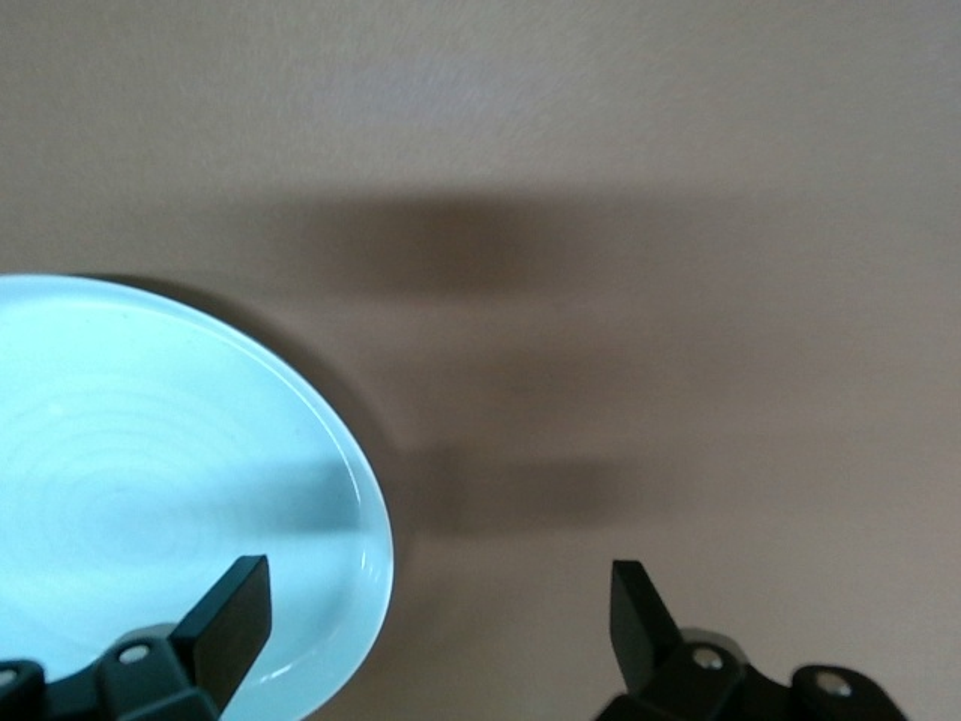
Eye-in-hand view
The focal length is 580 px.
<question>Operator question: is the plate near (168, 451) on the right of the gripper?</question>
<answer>No.</answer>
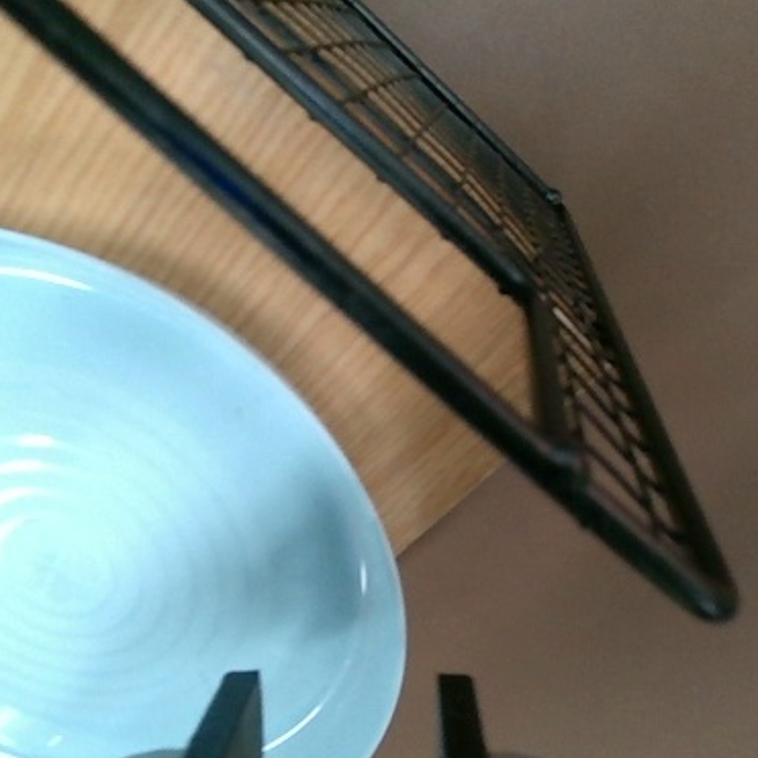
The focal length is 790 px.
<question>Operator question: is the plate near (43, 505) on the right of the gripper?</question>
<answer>No.</answer>
